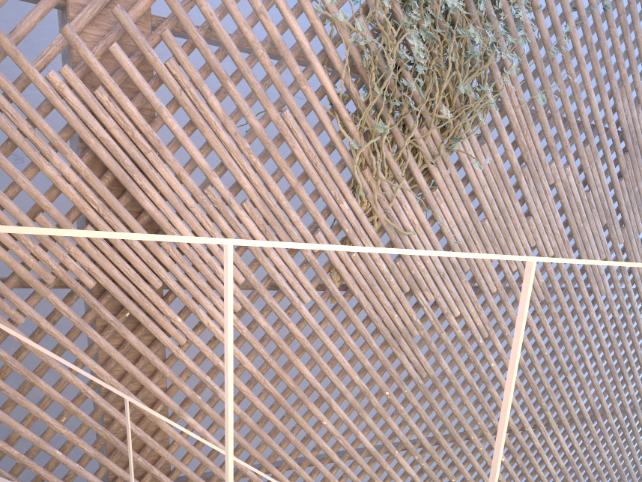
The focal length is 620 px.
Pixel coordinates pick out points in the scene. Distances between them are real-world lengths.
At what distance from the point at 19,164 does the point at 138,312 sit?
1631mm

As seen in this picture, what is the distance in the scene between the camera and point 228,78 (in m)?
2.38

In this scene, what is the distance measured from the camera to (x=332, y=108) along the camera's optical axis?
8.78 feet

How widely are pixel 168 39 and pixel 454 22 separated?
1196mm

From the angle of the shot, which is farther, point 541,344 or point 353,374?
point 541,344

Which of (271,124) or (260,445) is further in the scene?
(271,124)

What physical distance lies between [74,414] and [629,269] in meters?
3.23

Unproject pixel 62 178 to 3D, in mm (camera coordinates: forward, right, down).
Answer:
(2094, -778, -166)

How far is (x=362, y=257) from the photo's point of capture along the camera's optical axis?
2.72m

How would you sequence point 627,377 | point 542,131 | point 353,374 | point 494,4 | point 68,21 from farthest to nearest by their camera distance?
point 627,377
point 542,131
point 494,4
point 353,374
point 68,21

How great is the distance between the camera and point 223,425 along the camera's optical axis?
2.38 m

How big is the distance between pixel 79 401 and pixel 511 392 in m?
1.58

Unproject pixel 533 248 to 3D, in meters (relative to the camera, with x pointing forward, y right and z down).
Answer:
(3.35, 1.08, 0.04)

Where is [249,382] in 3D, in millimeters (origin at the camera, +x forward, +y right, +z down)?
(2508, -292, 541)

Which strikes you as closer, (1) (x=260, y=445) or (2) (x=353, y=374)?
(1) (x=260, y=445)

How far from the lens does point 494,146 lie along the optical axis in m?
3.06

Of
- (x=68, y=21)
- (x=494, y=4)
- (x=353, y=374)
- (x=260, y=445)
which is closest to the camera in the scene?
(x=68, y=21)

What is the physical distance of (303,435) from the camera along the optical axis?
4195 millimetres

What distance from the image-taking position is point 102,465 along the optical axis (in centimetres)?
219

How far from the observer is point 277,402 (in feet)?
8.45

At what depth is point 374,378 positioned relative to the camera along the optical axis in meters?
2.78

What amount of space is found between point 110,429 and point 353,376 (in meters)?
1.06

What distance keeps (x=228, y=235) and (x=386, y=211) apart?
700 mm
